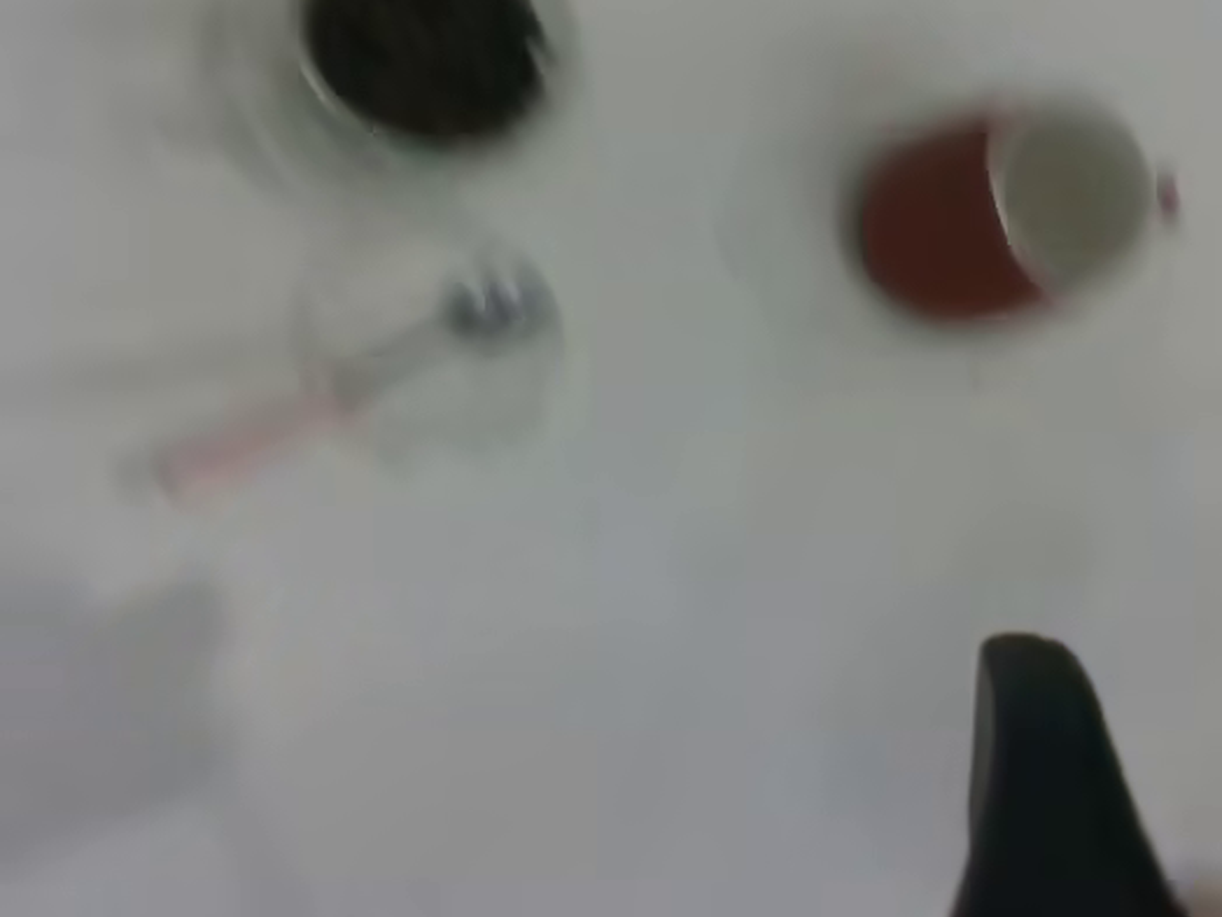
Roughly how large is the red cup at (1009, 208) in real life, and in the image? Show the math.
Physical span ≈ 11.3 cm
Endpoints: (861, 258), (1147, 163)
Span in pixels = √((1147 - 861)² + (258 - 163)²) = 301 px
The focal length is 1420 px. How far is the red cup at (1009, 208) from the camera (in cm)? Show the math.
Distance from the camera = focal length × physical span / span in pixels = 1420 × 11.3 / 301 = 53.3 cm
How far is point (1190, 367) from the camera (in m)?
0.66
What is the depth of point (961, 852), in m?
0.57
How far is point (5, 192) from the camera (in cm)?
42.8
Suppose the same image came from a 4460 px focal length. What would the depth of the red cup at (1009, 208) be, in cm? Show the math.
Distance from the camera = focal length × physical span / span in pixels = 4460 × 11.3 / 301 = 167.4 cm
